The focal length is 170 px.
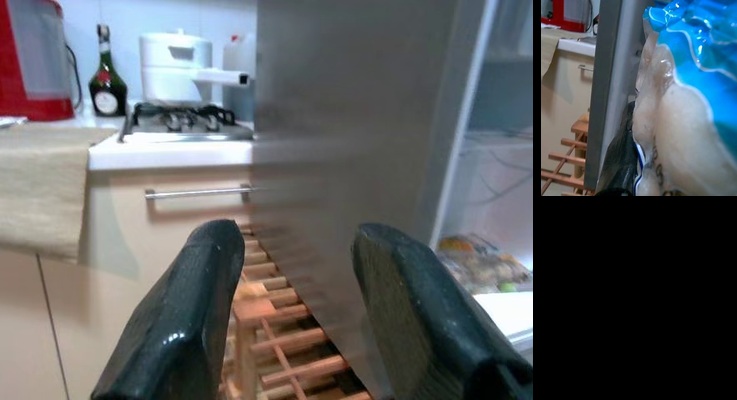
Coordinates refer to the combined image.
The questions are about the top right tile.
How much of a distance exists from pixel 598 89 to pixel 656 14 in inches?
6.35

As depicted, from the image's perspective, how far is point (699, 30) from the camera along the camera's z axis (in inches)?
2.58

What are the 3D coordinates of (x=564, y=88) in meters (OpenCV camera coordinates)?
(-0.309, -0.038, 0.691)

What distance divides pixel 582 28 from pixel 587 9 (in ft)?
0.396

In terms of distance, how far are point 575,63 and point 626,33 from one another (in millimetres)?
510

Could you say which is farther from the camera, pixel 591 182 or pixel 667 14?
pixel 591 182

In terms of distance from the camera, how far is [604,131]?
0.247m

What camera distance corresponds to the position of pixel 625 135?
0.069 metres

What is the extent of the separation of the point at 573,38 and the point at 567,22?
0.334 metres

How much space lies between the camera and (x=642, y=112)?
6.8cm

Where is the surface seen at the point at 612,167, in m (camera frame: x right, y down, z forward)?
(-0.010, 0.025, 0.059)

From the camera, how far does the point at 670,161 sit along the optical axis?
5.7 cm

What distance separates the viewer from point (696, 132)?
53 millimetres

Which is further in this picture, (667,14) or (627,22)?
(627,22)

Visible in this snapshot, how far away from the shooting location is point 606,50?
0.198 m

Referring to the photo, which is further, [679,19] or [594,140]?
[594,140]

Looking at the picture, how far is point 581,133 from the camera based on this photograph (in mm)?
430
